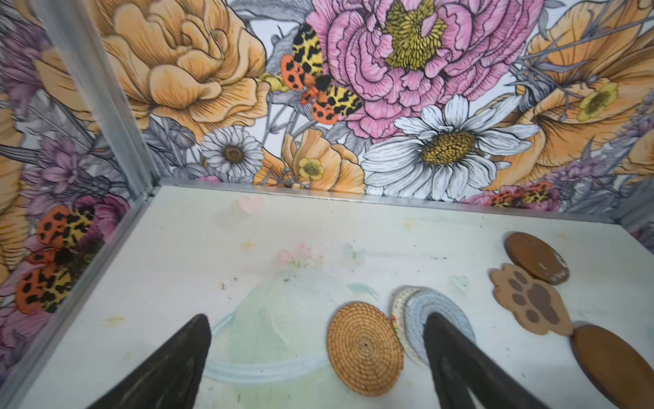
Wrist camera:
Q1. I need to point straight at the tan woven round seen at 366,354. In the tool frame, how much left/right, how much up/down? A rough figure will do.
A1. 3 inches right, 9 inches down.

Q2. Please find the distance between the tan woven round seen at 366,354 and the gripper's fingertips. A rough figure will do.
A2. Approximately 11 inches.

